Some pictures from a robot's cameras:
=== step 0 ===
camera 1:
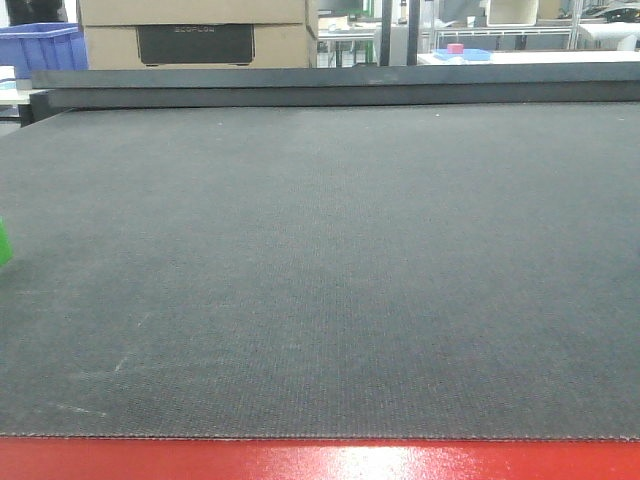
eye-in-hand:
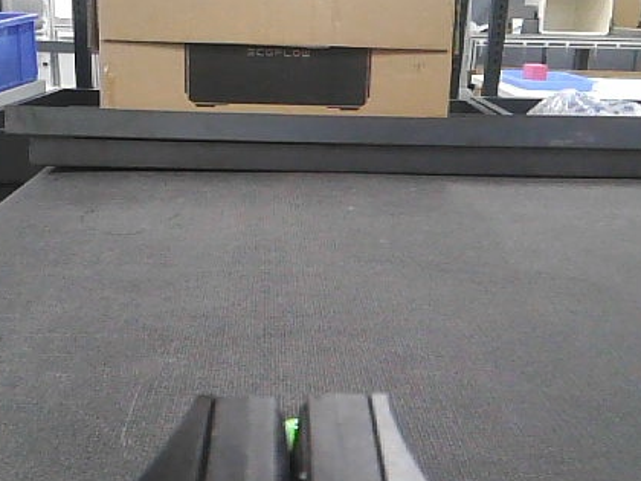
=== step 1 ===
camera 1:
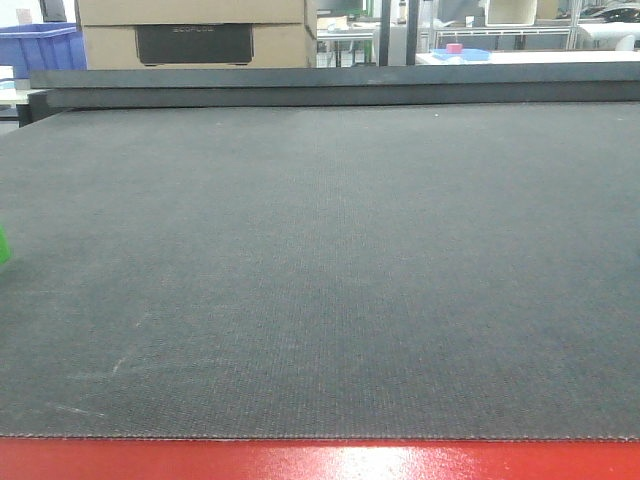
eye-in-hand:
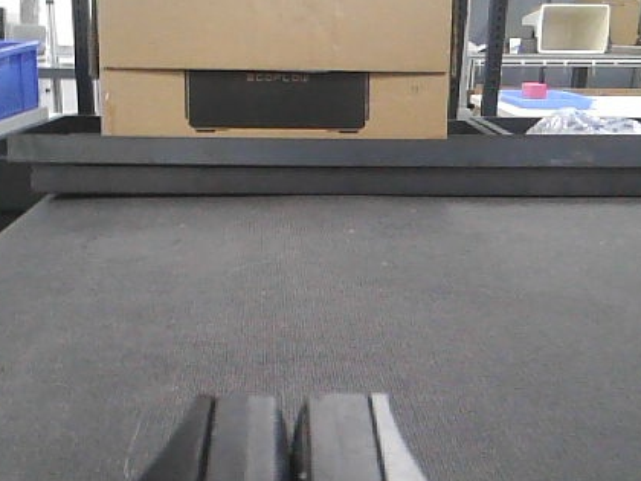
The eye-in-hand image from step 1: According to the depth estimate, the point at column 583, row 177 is 98.7 centimeters from the camera.
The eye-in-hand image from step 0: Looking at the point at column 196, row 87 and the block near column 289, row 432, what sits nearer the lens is the block near column 289, row 432.
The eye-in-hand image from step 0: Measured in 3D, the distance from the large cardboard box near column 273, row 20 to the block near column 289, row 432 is 87.0 centimeters.
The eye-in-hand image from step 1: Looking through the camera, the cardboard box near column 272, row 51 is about 92.5 centimeters away.
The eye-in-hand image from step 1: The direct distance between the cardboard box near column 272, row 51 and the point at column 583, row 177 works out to 42.7 centimeters.
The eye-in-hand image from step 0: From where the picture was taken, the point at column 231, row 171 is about 96.3 centimeters away.
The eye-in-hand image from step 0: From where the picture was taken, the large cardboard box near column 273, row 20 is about 91.6 centimeters away.
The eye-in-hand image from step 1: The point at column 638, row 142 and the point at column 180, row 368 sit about 71.5 centimeters from each other.
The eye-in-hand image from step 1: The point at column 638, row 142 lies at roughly 98.0 centimeters from the camera.
